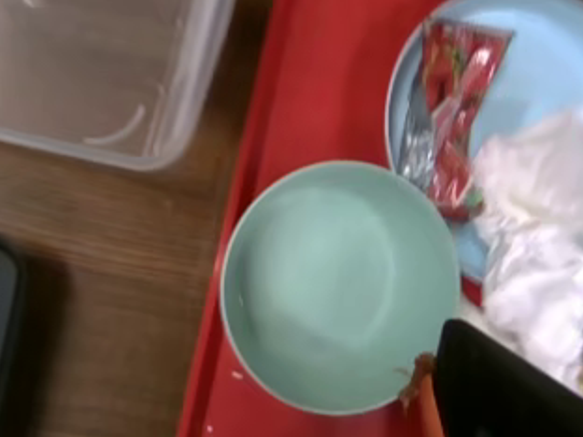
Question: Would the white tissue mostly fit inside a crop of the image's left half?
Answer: no

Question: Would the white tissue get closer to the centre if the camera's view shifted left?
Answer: no

